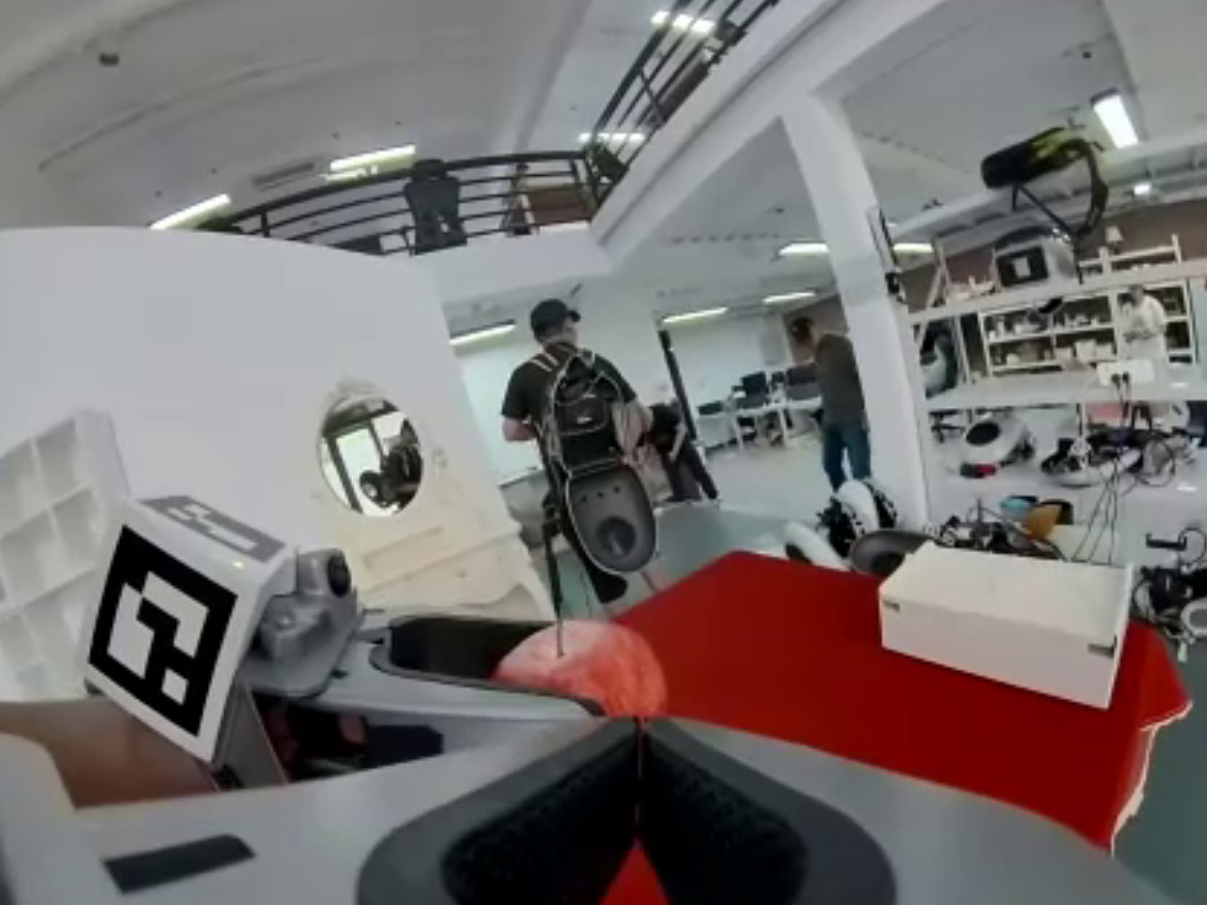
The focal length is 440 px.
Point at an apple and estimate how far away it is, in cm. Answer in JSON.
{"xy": [587, 668], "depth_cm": 16.8}
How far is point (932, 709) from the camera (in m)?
0.36
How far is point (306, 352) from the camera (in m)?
1.61
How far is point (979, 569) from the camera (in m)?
0.42
